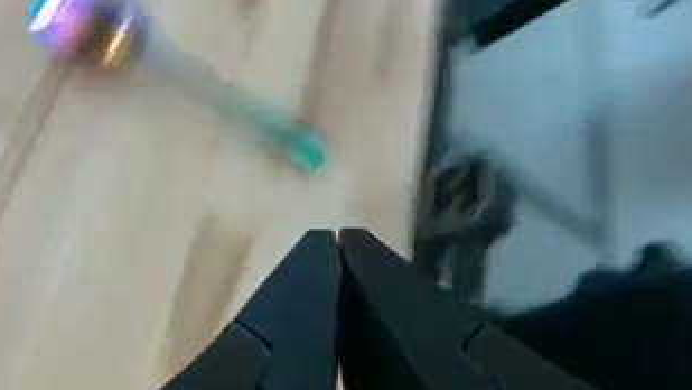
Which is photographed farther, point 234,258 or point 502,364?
point 234,258

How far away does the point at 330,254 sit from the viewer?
96 mm

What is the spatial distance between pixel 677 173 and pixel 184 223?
280.7cm

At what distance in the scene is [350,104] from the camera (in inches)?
17.38

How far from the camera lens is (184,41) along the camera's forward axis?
1.221ft

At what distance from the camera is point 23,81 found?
304mm

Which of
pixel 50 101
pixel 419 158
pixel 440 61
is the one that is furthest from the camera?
pixel 440 61

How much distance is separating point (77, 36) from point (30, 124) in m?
0.053

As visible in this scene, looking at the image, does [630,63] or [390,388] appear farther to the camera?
[630,63]

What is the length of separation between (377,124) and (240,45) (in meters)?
0.103

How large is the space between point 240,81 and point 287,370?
1.103 ft

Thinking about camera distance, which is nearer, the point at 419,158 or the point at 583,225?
the point at 419,158

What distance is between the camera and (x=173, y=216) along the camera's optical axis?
335 mm

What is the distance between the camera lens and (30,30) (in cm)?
31.4

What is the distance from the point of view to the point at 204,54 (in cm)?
37.8

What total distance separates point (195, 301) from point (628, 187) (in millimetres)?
2449

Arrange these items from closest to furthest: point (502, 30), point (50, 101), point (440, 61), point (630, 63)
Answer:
point (50, 101)
point (440, 61)
point (502, 30)
point (630, 63)

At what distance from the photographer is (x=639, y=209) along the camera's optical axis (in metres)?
2.541

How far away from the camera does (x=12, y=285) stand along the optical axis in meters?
0.275

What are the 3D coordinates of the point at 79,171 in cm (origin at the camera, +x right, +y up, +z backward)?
(-11.7, 1.0, -30.9)

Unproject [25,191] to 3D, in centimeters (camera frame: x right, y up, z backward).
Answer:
(-13.3, 0.1, -29.0)

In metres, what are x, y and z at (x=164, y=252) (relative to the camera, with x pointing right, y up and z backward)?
(-0.083, -0.026, -0.325)

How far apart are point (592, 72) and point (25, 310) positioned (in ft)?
8.756
